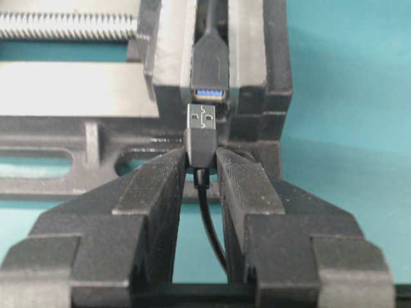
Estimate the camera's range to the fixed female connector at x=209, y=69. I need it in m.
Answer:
0.188 m.
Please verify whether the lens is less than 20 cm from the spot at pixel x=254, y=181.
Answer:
Yep.
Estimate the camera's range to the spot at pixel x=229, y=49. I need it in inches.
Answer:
7.7 in.
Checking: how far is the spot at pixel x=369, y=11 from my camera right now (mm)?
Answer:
297 mm.
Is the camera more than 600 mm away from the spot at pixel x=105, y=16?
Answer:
Nope.
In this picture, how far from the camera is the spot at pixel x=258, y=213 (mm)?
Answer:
92 mm.
